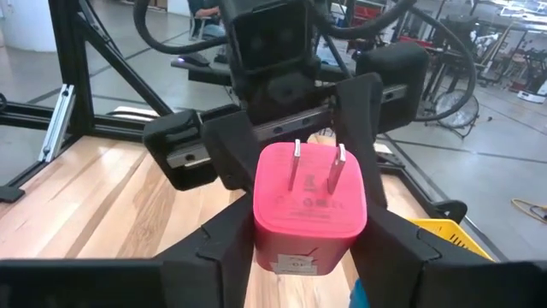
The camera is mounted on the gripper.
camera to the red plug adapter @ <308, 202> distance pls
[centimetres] 8.4
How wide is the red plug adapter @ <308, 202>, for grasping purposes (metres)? 0.034
